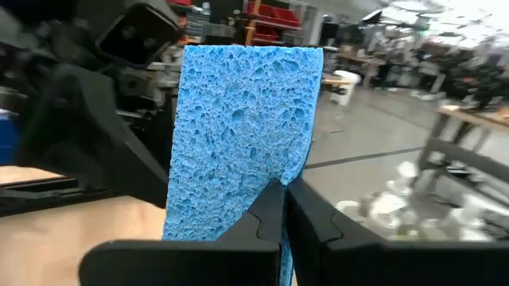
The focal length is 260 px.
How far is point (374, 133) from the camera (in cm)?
400.0
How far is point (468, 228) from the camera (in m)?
0.252
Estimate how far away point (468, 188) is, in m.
2.532
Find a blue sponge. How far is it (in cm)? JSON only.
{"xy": [250, 86], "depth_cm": 11.2}
